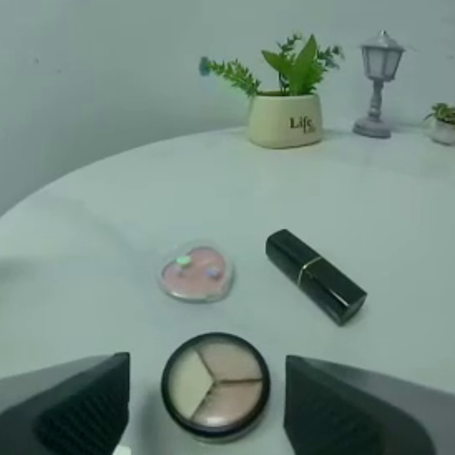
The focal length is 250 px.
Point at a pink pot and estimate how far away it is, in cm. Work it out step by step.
Position in the image: (196, 274)
Edge pixels: (161, 273), (229, 273)
Size in the image = 229 - 161 = 68 px
Physical size ≈ 5.0 cm
Distance from the camera = focal length * physical size / size in the image = 250 * 5.0 / 68 = 18.4 cm
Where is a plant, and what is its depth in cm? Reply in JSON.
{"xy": [289, 87], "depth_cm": 35.2}
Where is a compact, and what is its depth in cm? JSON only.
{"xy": [215, 384], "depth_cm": 10.3}
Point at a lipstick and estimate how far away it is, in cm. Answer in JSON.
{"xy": [314, 274], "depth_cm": 14.5}
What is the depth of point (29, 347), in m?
0.14
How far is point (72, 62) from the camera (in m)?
0.46
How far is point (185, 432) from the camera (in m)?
0.10
